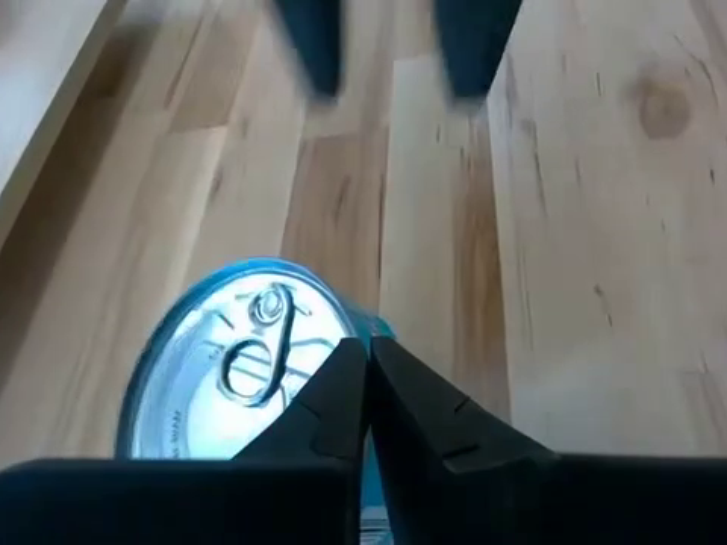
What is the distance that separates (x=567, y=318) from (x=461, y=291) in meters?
0.036

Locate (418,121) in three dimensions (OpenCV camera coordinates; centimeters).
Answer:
(2.5, -6.9, 22.9)

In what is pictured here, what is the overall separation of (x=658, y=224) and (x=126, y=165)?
0.251 meters

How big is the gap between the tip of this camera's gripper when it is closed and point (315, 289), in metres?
0.023

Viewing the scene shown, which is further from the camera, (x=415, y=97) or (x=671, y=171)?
(x=415, y=97)

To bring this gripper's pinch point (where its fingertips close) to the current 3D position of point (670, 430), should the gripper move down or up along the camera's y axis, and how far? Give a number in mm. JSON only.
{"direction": "down", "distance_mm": 25}

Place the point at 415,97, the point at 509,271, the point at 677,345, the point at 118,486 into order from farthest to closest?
1. the point at 415,97
2. the point at 509,271
3. the point at 677,345
4. the point at 118,486

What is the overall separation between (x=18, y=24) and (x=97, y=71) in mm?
50

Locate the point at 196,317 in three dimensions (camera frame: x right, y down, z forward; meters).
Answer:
(-0.046, 0.012, 0.131)

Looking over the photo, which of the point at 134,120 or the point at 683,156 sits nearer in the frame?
the point at 683,156

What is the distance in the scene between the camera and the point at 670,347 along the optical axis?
15.7 centimetres

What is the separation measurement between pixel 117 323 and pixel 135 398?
91mm

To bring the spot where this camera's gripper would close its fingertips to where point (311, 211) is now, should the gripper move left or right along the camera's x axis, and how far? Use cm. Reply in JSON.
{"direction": "left", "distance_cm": 2.5}

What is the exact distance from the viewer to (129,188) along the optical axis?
25.1 cm

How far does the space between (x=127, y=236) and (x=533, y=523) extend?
0.770 feet

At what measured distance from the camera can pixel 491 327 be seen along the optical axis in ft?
0.564

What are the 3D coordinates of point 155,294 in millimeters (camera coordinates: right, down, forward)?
(-92, 10, 211)

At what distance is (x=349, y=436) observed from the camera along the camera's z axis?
6.3cm

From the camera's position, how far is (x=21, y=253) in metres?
0.243

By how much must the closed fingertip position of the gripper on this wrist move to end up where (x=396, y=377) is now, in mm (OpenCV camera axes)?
(4, -2, -25)

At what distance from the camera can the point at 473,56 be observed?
0.132 m

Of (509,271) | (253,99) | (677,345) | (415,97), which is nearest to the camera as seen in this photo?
(677,345)

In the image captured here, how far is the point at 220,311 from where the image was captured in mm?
128

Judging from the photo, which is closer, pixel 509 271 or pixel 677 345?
pixel 677 345

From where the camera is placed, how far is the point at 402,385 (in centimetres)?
8.1

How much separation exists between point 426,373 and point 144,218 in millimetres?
197

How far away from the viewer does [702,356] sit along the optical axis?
15.4 cm
